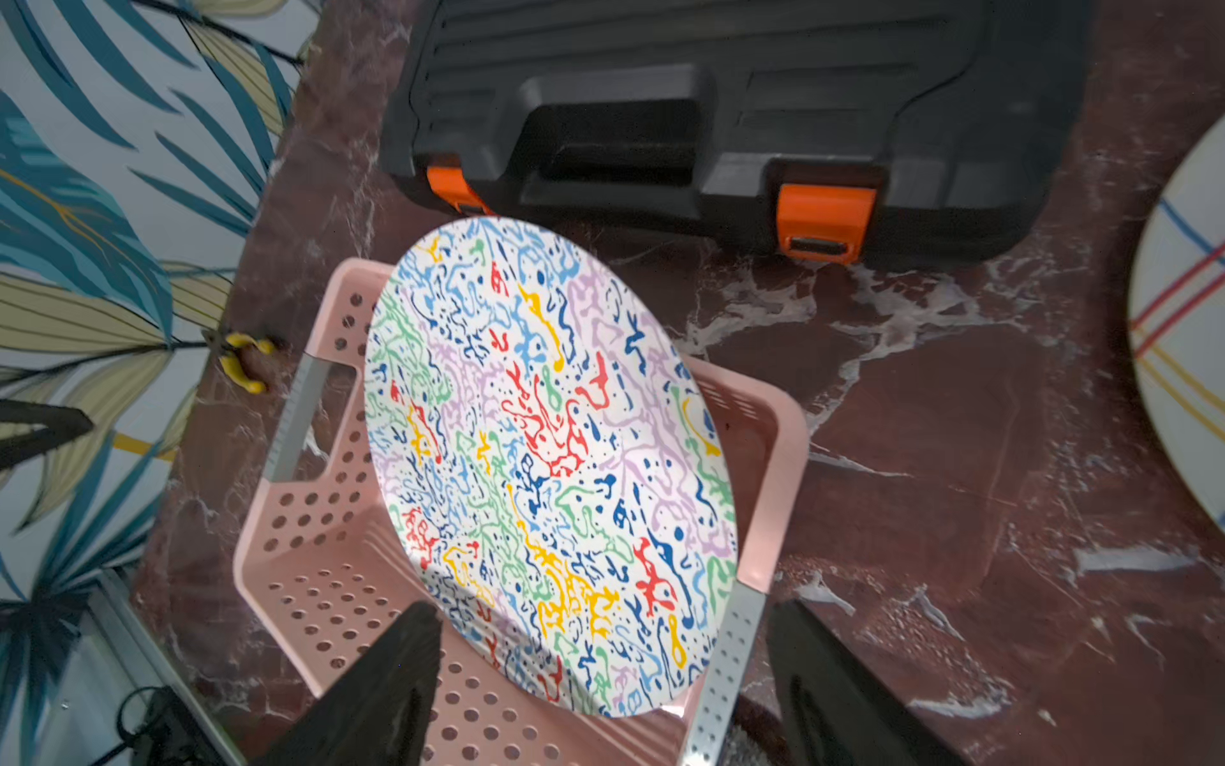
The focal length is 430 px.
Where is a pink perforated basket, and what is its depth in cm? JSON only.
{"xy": [325, 578], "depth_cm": 30.0}
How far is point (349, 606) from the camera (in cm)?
28.4
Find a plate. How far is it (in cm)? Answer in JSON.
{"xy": [550, 469], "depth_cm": 22.3}
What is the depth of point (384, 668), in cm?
7.4
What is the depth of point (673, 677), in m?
0.198
